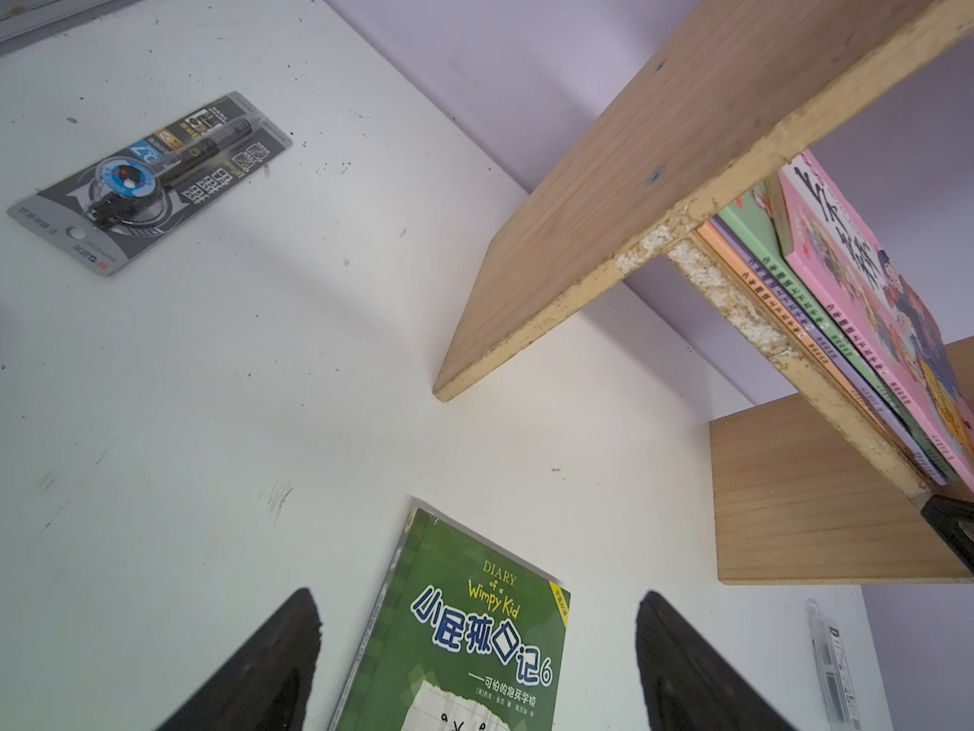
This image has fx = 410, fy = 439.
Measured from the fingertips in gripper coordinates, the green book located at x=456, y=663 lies 0.014 m to the left, 0.187 m down and 0.094 m forward.
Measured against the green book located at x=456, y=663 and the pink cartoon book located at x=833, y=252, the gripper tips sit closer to the green book.
